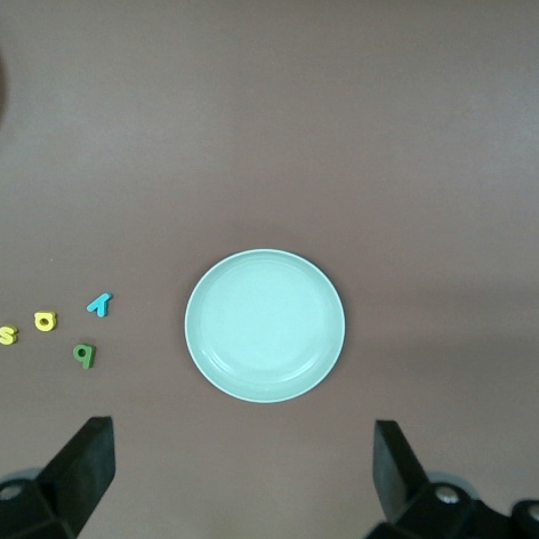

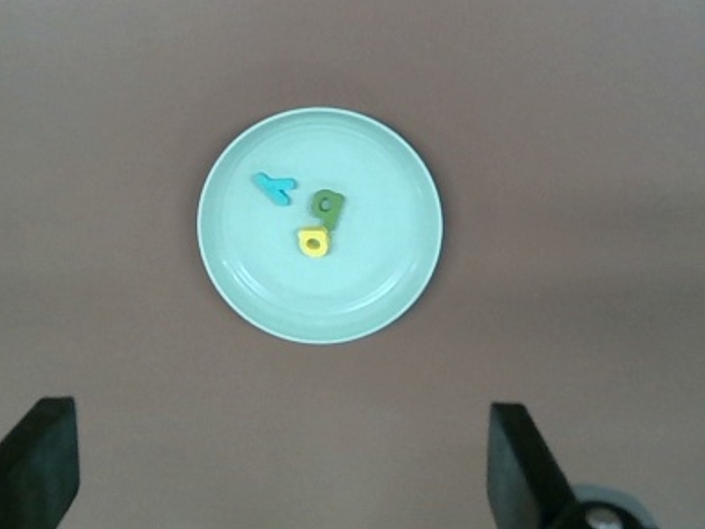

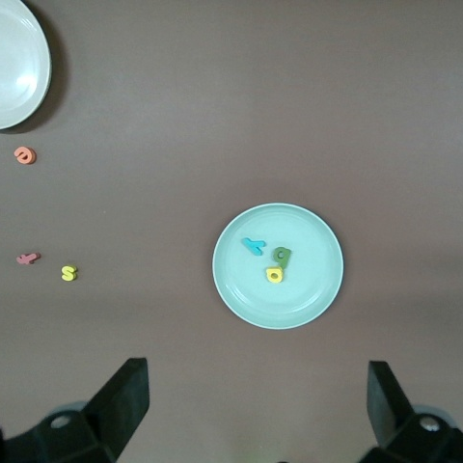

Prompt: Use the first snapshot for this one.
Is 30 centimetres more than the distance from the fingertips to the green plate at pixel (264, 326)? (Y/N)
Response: N.

